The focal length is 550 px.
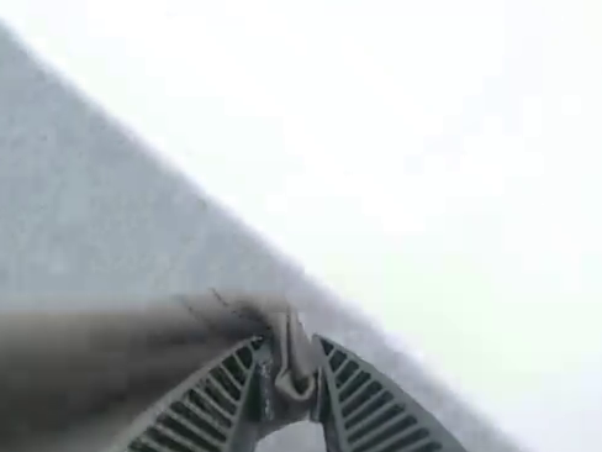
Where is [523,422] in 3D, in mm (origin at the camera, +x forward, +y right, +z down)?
(541, 224, 198)

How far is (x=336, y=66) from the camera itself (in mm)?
436

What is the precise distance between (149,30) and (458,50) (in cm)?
25.0

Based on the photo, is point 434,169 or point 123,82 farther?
point 123,82

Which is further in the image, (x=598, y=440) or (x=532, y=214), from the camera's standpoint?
(x=598, y=440)

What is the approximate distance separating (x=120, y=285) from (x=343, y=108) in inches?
8.81

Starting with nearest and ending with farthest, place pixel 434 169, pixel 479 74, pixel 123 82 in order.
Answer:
pixel 479 74 → pixel 434 169 → pixel 123 82

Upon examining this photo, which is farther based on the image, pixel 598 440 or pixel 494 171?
pixel 598 440

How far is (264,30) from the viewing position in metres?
0.445

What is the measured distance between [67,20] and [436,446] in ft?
1.662

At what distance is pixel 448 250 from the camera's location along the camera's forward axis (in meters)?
0.482

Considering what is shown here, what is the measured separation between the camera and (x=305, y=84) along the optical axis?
0.452 metres

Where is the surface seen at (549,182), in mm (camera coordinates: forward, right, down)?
(413, 188, -33)

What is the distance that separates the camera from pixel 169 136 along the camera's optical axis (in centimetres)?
52.1

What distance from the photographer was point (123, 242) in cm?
46.1

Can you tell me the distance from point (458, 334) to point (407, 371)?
6.4cm

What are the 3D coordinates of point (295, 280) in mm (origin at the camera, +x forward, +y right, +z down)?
(531, -5, 53)

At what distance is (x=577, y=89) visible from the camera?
37.3 cm

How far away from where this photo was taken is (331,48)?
0.433 metres

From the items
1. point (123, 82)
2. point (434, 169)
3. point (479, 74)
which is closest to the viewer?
point (479, 74)

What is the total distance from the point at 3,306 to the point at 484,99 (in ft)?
1.205

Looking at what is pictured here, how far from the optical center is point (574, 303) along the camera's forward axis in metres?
0.458

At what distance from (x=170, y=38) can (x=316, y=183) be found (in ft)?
0.549
